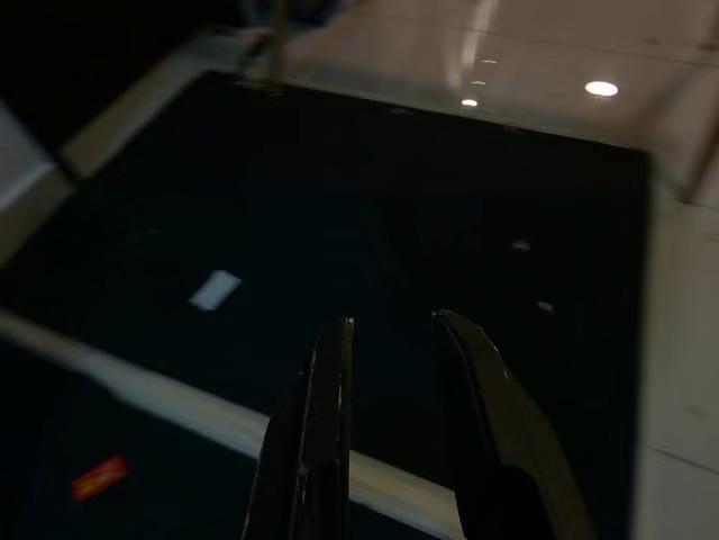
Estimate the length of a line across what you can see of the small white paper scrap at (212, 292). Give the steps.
Physical span ≈ 9.0 cm
Opposite edges: (198, 307), (230, 274)
Apparent span = √((230 − 198)² + (307 − 274)²) = 46 px
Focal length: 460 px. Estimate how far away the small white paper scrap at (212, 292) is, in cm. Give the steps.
Depth = focal length × physical span / apparent span = 460 × 9.0 / 46 = 90.0 cm
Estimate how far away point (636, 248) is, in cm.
90.5
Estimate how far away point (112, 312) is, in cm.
92.0
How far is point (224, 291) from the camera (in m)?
0.92
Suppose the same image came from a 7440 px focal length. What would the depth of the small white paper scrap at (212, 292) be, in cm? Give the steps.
Depth = focal length × physical span / apparent span = 7440 × 9.0 / 46 = 1455.7 cm
